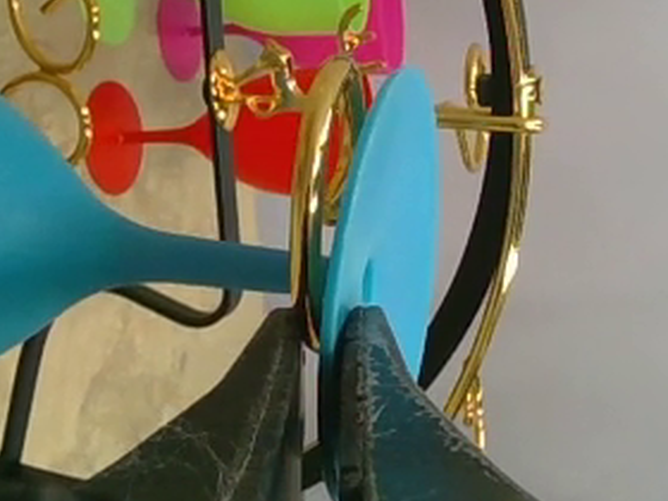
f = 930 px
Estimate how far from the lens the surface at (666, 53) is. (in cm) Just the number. 76.9
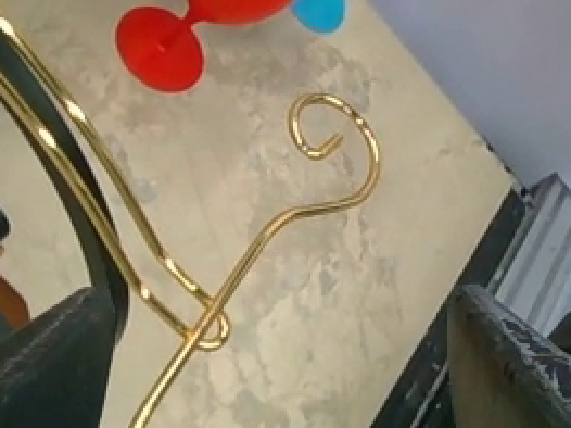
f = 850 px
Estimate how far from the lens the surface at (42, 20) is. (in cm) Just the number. 60.2
